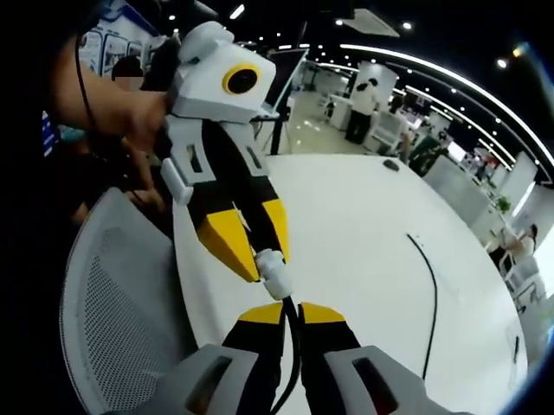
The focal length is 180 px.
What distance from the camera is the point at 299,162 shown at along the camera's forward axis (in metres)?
0.619

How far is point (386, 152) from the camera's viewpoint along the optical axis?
2.774 m

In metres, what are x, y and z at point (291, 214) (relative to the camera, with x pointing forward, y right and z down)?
(0.421, 0.014, -0.001)

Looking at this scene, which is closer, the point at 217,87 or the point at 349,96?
the point at 217,87

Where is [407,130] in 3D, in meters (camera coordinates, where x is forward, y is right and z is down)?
(2.226, 1.958, -1.366)

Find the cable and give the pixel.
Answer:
[295, 342]

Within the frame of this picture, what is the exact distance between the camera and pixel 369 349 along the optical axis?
0.049 metres

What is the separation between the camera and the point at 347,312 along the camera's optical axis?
27.3cm

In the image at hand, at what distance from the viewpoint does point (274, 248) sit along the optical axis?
12.6 centimetres

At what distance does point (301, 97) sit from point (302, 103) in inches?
14.84

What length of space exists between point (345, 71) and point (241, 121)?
259.20 inches

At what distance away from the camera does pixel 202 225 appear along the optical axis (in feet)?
0.325

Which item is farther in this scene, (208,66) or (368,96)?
(368,96)

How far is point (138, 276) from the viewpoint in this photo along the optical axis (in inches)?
7.64

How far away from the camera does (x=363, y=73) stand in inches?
159.01

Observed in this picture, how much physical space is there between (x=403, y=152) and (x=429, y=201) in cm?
239.6

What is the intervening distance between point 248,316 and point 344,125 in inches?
169.59

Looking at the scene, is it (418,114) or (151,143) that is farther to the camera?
(418,114)
